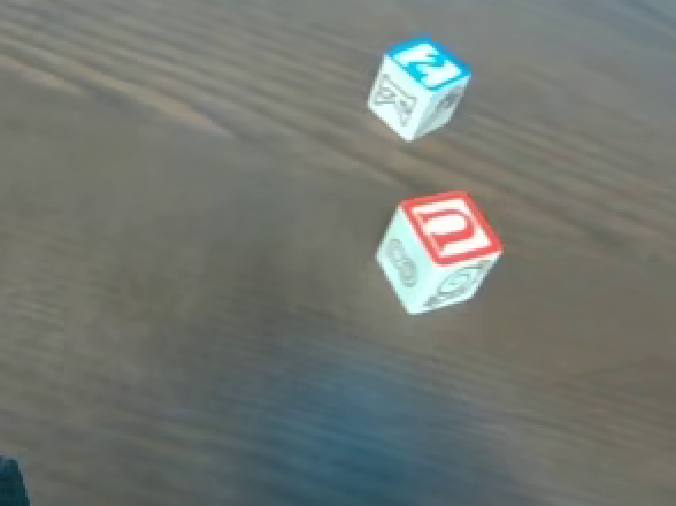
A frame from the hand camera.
<question>Would the block at (438, 247) go between two walls 19 millimeters apart?
1) Yes 2) No</question>
<answer>2</answer>
<question>distance camera the block at (438, 247)
1) 106 millimeters 2) 259 millimeters 3) 165 millimeters</question>
<answer>2</answer>
